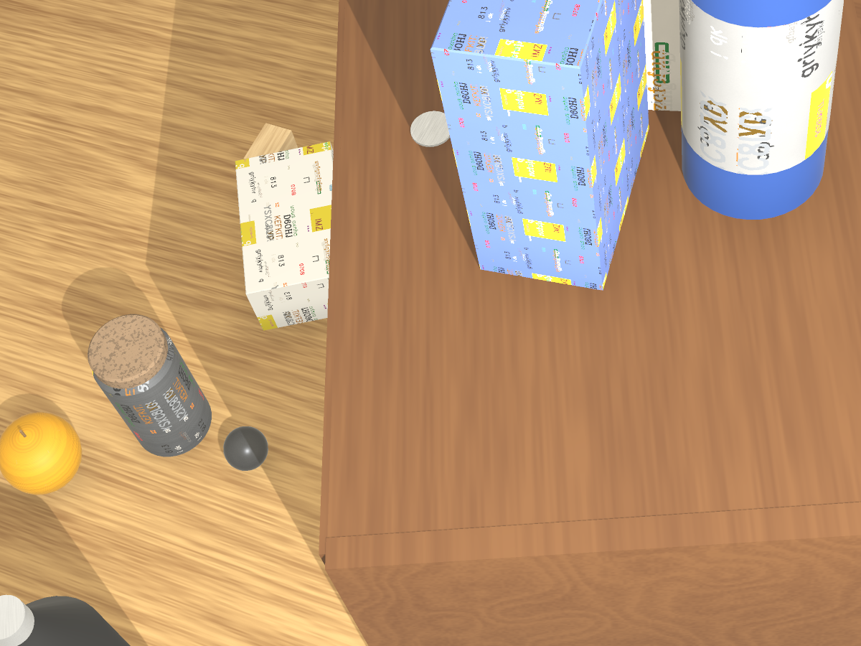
line length the ball seen at x=245, y=448 to the jar seen at x=149, y=385	10.9 cm
line length the box seen at x=544, y=128 to the coin seen at x=430, y=129	18.7 cm
line length the point at x=765, y=399 to the point at x=727, y=254	8.8 cm
line length the point at x=722, y=563 to the point at x=260, y=314	73.8 cm
line length the point at x=311, y=268 to the point at x=30, y=420	28.4 cm
estimated depth of the ball seen at x=245, y=448	130.0 cm
